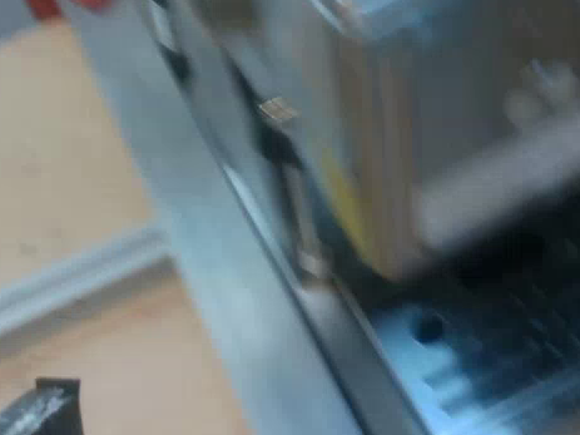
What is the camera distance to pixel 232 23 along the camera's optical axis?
24.1cm

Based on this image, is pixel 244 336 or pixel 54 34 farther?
pixel 54 34

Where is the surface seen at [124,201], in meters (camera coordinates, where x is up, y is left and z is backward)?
(0.011, 0.118, -0.550)

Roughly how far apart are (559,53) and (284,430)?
0.260 meters

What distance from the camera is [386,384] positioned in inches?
15.38

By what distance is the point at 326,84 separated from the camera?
0.644 ft

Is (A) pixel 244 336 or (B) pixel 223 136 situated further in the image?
(B) pixel 223 136

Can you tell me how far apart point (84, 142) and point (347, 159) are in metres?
0.419

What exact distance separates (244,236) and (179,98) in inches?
4.93

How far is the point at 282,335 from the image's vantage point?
0.418m

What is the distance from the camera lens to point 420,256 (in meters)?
0.226

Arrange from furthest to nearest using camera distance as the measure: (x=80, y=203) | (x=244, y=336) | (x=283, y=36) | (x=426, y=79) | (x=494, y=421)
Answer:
(x=80, y=203), (x=244, y=336), (x=494, y=421), (x=283, y=36), (x=426, y=79)

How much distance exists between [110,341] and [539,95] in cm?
36.4

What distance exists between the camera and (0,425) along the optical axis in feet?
0.327

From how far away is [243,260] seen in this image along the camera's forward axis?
1.472 ft

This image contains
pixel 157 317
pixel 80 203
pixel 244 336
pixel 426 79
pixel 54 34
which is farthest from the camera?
pixel 54 34

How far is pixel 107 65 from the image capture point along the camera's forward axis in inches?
21.89

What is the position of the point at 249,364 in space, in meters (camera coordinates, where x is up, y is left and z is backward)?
(-0.080, 0.022, -0.412)

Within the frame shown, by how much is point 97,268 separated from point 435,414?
240 millimetres

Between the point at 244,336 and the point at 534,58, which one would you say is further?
the point at 244,336

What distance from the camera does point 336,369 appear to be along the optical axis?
1.321ft

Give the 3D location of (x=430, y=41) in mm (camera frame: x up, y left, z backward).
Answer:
(38, -30, -166)

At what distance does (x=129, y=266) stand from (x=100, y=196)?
0.088 meters
